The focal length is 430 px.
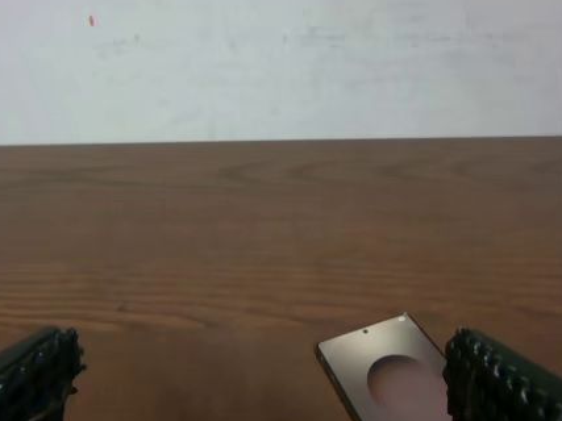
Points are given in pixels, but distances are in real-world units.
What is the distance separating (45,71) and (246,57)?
0.274 m

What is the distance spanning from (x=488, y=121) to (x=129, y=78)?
1.703ft

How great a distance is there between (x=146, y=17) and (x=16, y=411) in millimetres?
555

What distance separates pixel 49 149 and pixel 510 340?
579 millimetres

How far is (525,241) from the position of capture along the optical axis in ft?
1.353

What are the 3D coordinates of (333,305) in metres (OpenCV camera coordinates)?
(0.041, 0.074, 0.336)

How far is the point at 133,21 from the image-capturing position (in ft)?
1.759

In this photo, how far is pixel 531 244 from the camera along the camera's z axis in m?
0.408

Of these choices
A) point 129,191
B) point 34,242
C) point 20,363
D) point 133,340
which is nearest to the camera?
point 20,363

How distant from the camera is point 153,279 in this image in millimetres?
358

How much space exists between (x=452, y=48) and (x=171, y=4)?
373mm

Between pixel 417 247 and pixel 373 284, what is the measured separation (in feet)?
0.237

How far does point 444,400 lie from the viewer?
0.267 meters

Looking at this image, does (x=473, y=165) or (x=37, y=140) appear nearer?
(x=473, y=165)

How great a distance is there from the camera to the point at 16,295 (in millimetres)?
339

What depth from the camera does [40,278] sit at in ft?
1.168

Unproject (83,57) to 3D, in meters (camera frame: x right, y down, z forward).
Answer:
(-0.265, -0.205, 0.555)

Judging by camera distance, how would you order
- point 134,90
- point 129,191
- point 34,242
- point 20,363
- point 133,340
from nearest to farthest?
point 20,363, point 133,340, point 34,242, point 129,191, point 134,90

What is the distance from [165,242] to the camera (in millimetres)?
400

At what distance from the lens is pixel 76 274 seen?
36.1cm

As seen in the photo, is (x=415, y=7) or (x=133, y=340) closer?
(x=133, y=340)

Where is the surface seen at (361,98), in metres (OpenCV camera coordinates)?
(0.113, -0.159, 0.604)

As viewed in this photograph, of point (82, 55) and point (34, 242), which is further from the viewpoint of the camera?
point (82, 55)
